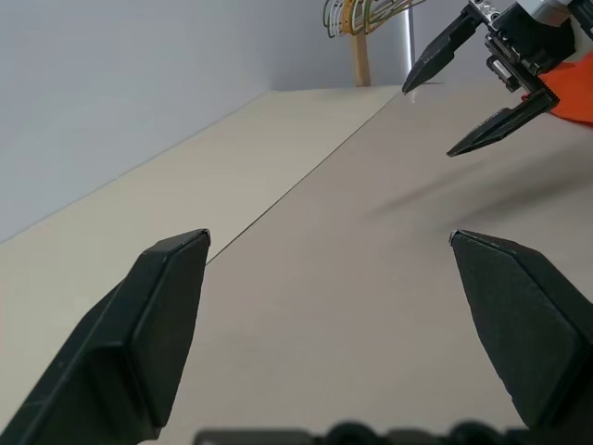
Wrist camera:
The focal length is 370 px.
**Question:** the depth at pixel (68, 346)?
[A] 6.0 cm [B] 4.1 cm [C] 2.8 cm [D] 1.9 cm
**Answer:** A

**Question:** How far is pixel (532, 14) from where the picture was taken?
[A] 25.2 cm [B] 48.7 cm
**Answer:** A

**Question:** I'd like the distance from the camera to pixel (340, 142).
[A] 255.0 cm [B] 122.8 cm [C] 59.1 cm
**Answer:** C

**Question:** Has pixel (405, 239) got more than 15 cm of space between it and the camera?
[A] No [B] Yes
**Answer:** B

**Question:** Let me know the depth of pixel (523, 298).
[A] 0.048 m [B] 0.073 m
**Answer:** B

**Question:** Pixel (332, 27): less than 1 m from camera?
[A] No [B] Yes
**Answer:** B

